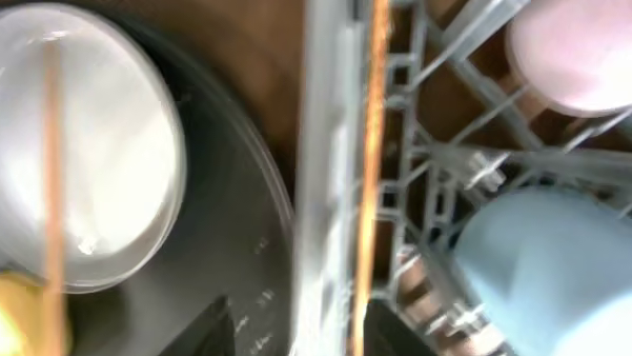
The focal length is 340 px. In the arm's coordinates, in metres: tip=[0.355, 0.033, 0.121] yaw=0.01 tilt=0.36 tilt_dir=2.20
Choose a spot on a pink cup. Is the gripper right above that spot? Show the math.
Pink cup: pixel (579, 53)
Spot straight below the gripper: (308, 276)
Offset right in the image ≈ 0.096 m
Offset up in the image ≈ 0.082 m
Image right, in the arm's axes = (cos(yaw), sin(yaw)) = (cos(0.01), sin(0.01)) = (1.000, 0.010)
Image up, in the arm's axes = (-sin(yaw), cos(yaw)) = (-0.010, 1.000)
Move = offset right × image right + offset up × image up = 0.096 × (1.000, 0.010) + 0.082 × (-0.010, 1.000) = (0.095, 0.083) m
Target = tip + move = (0.355, 0.033) + (0.095, 0.083) = (0.450, 0.116) m
Length of the move = √(0.095² + 0.083²) = 0.126 m
Lined up (within 0.02 m)? 0.126 ≥ 0.02, so no
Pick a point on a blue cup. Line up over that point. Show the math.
Blue cup: pixel (548, 275)
Spot straight below the gripper: (308, 276)
Offset right in the image ≈ 0.080 m
Offset up in the image ≈ 0.004 m
Image right, in the arm's axes = (cos(yaw), sin(yaw)) = (cos(0.01), sin(0.01)) = (1.000, 0.010)
Image up, in the arm's axes = (-sin(yaw), cos(yaw)) = (-0.010, 1.000)
Move = offset right × image right + offset up × image up = 0.080 × (1.000, 0.010) + 0.004 × (-0.010, 1.000) = (0.080, 0.005) m
Target = tip + move = (0.355, 0.033) + (0.080, 0.005) = (0.435, 0.038) m
Length of the move = √(0.080² + 0.005²) = 0.080 m
Lined up before the move (within 0.02 m)? 0.080 ≥ 0.02, so no
